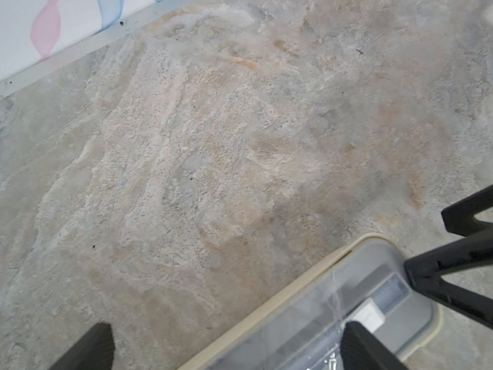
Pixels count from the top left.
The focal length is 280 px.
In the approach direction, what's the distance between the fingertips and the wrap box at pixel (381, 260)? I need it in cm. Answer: 5.1 centimetres
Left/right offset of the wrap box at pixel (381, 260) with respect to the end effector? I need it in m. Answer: right: 0.080 metres
